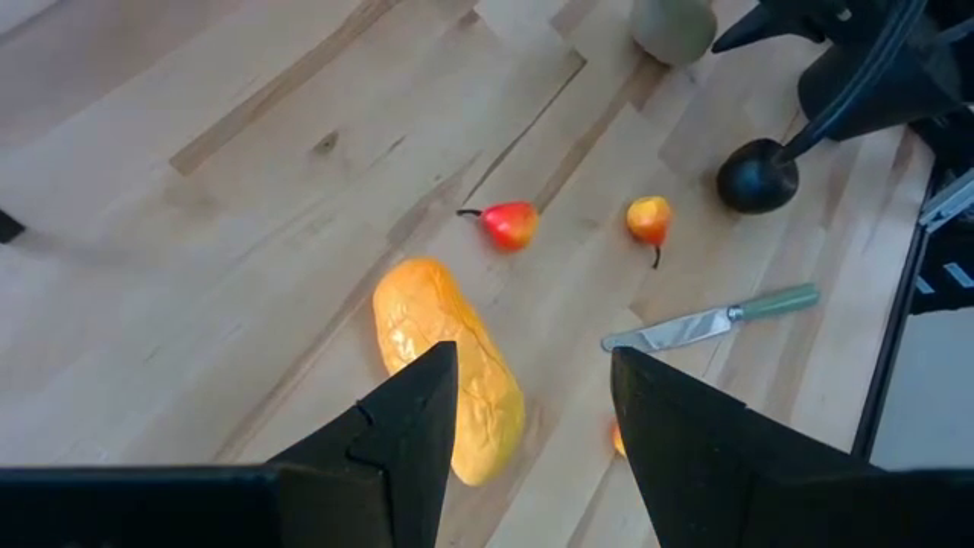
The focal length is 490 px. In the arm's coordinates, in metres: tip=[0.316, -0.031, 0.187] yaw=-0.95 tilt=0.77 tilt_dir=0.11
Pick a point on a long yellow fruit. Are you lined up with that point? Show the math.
Long yellow fruit: pixel (423, 311)
Where the gripper would land if it went straight down: (367, 405)
Offset right in the picture ~ 0.013 m
Offset up in the picture ~ 0.042 m
Picture right, in the arm's axes = (cos(yaw), sin(yaw)) = (cos(-0.95), sin(-0.95)) = (0.582, -0.813)
Picture up, in the arm's axes = (-sin(yaw), cos(yaw)) = (0.813, 0.582)
Move = offset right * picture right + offset up * picture up = 0.013 * (0.582, -0.813) + 0.042 * (0.813, 0.582) = (0.042, 0.014) m
Goal = tip + move = (0.316, -0.031) + (0.042, 0.014) = (0.358, -0.017) m
Length of the move = sqrt(0.042**2 + 0.014**2) = 0.044 m
Lined up (within 0.02 m)? 0.044 >= 0.02, so no
